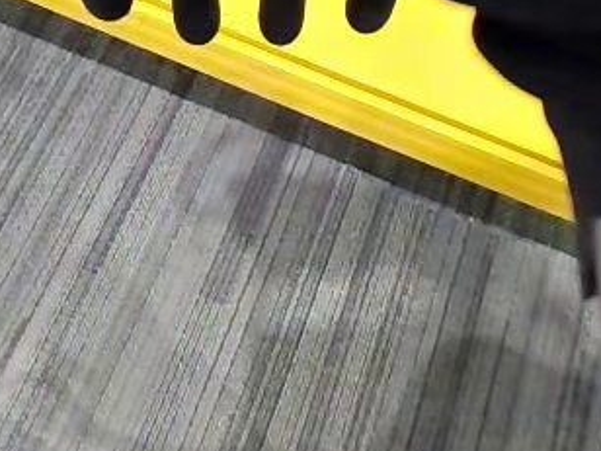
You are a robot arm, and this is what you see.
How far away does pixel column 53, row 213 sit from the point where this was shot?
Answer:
About 57.8 cm.
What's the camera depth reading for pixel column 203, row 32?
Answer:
About 18.0 cm.
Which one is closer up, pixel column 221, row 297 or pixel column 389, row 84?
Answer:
Pixel column 389, row 84.
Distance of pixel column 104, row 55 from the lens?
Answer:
About 61.5 cm.
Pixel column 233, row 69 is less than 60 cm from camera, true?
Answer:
Yes.
